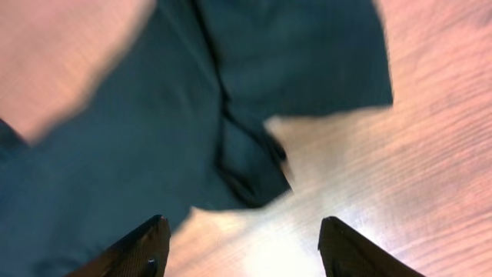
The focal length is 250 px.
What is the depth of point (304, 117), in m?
0.24
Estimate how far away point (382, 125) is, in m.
0.23
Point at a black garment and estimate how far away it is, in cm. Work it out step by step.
Position in the image: (167, 149)
Edge pixels: (147, 24), (210, 209)
Span in the image = sqrt((210 - 147)**2 + (209 - 24)**2) = 195 px
Real span ~ 19.8 cm
Distance = focal length * real span / span in the image = 250 * 19.8 / 195 = 25.4 cm
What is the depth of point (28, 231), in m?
0.31
